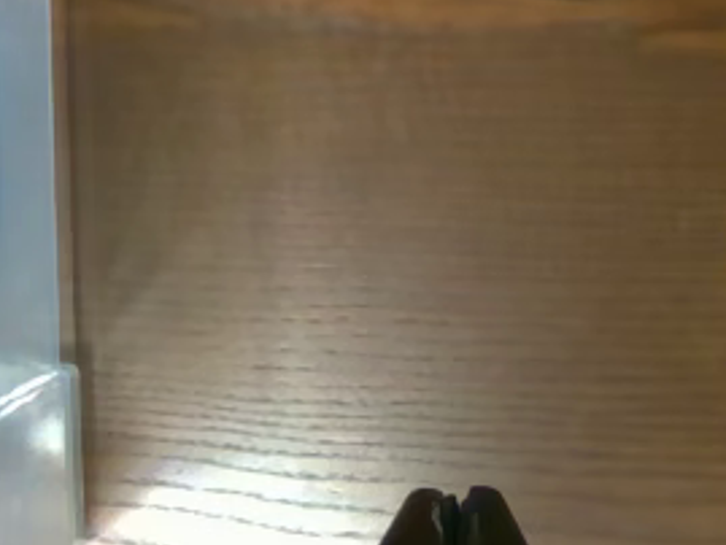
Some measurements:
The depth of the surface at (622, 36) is 26 centimetres.
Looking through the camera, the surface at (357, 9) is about 27 centimetres away.
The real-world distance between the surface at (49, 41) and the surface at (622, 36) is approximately 18 centimetres.
